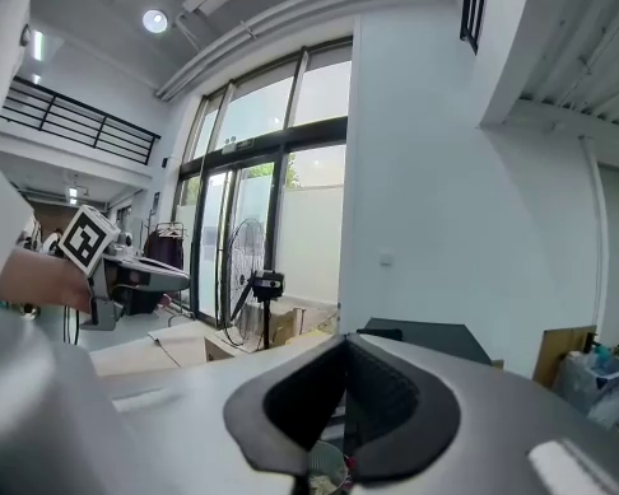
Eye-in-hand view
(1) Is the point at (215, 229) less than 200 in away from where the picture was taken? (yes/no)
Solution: Yes
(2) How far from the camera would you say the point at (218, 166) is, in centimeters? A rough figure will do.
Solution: Roughly 275 cm
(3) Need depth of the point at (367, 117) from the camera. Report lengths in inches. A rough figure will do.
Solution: Roughly 55 in
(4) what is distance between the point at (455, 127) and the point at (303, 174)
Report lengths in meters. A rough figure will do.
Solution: Roughly 1.55 m
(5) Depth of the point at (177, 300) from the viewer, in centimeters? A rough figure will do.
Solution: Roughly 324 cm
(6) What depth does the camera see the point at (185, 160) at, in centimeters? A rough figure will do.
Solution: Roughly 343 cm
